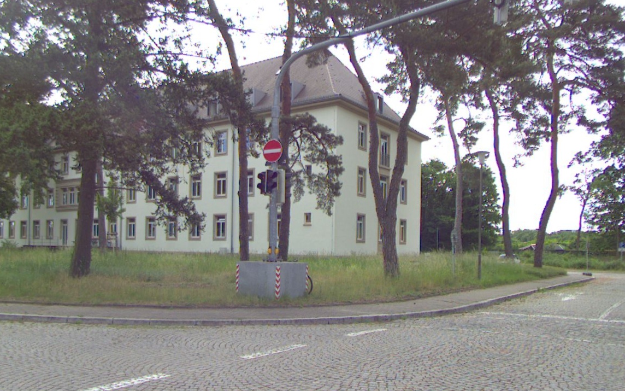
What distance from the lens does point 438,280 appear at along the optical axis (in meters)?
20.2

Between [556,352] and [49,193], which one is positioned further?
[49,193]

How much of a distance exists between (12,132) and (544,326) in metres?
11.7

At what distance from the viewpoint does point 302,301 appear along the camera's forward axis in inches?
544

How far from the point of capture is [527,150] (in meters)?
44.1

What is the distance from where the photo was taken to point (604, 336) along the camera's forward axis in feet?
32.8

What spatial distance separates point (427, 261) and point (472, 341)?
40.6 feet

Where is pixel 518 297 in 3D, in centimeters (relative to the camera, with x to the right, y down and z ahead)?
(648, 316, 1800)

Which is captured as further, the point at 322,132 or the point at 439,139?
the point at 439,139

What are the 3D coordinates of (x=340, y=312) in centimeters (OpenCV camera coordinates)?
(63, 257, 1229)

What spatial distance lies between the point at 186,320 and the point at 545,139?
111ft

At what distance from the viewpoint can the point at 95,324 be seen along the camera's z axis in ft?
30.3

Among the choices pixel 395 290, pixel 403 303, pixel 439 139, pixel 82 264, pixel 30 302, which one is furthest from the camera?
pixel 439 139

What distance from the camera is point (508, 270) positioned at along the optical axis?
1104 inches

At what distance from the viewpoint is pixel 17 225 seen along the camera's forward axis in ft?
206

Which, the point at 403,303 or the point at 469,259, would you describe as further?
the point at 469,259

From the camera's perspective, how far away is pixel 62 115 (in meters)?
14.2

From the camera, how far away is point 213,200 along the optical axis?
46.0 metres

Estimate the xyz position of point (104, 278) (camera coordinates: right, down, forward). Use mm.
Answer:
(-6401, 2433, 15765)

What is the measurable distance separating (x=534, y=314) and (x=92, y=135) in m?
11.4

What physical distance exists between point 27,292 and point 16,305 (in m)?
1.46

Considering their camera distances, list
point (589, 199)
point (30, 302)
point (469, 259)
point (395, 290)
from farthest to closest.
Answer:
point (589, 199) → point (469, 259) → point (395, 290) → point (30, 302)

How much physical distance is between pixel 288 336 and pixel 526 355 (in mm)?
3459
